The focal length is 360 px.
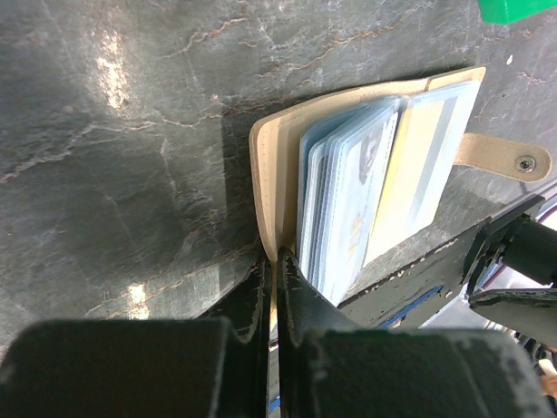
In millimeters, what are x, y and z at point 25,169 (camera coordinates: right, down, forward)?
(-58, -9, 81)

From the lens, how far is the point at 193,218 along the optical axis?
11.9 centimetres

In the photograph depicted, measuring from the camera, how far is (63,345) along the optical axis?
0.105ft

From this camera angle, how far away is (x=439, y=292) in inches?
14.10

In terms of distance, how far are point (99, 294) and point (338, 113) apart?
0.331ft

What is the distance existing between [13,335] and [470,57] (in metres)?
0.228

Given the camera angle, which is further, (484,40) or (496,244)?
(496,244)

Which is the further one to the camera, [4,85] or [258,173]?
[258,173]

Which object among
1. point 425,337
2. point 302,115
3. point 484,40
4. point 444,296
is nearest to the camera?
point 425,337

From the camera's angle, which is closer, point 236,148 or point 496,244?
point 236,148

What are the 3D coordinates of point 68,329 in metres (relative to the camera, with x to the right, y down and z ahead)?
(-0.020, 0.011, 0.033)

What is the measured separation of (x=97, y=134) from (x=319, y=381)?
0.266 feet

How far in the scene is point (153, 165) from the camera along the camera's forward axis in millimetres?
100

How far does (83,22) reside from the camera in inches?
2.94

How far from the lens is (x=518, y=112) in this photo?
276mm

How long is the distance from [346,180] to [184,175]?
5.3 cm

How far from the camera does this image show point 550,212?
563 millimetres

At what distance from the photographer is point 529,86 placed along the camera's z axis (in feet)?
0.865

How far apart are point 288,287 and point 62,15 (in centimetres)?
8.3

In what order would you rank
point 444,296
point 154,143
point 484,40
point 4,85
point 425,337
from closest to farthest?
1. point 425,337
2. point 4,85
3. point 154,143
4. point 484,40
5. point 444,296

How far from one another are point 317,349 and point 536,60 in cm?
30.4

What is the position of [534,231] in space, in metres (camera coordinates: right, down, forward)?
(0.294, 0.026, 0.403)

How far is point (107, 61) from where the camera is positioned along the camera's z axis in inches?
3.19
